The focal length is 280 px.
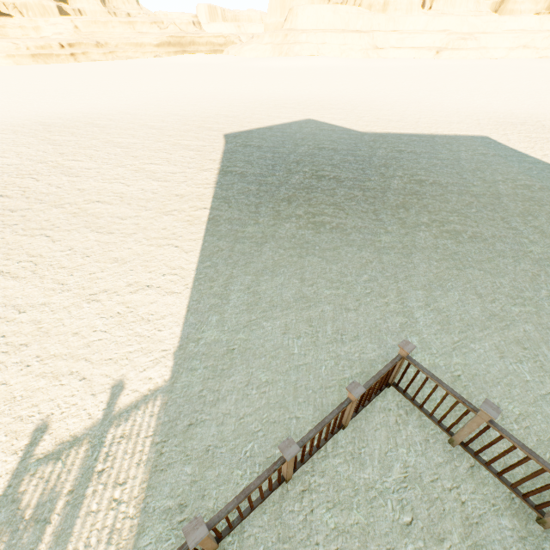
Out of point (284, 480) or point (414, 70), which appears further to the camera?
point (414, 70)

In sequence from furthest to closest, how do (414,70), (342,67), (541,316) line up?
1. (342,67)
2. (414,70)
3. (541,316)

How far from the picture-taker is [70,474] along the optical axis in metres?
3.42

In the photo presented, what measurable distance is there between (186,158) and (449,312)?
39.0 ft

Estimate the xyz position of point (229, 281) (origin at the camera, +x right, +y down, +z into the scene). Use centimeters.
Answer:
(-103, 14, 614)

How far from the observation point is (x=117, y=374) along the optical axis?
4.45 meters

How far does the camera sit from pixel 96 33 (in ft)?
236

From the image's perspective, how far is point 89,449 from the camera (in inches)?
143

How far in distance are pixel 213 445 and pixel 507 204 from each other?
35.8ft

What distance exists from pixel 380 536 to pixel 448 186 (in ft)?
35.0

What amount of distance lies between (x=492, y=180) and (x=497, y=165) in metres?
1.94

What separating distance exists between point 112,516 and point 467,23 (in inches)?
3956

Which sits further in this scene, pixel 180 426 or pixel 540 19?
pixel 540 19

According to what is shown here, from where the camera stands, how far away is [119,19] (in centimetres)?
7450

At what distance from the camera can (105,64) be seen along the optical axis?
60.3 metres

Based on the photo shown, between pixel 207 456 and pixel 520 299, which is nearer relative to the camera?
pixel 207 456

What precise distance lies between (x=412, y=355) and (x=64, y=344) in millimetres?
6107

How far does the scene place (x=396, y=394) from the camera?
4184 mm

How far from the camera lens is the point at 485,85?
3111 cm

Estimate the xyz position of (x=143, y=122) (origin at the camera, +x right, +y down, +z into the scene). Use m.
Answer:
(-8.52, -9.92, 17.88)

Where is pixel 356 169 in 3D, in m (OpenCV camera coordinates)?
(3.34, -4.33, 11.32)

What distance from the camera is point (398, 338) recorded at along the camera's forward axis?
496 cm

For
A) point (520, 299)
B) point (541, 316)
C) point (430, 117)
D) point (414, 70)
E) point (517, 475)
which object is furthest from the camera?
point (414, 70)
